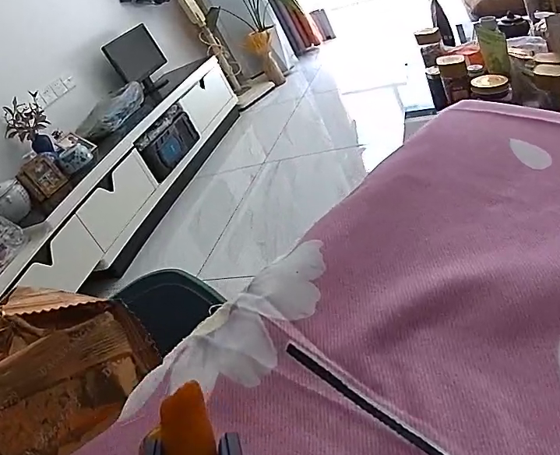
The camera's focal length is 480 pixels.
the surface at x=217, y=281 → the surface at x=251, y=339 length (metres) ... 1.36
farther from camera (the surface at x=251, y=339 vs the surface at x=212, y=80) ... surface at x=212, y=80
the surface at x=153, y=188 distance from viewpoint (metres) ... 2.02
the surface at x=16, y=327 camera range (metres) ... 0.17
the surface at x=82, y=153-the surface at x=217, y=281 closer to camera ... surface at x=217, y=281
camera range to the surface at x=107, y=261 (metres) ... 1.75
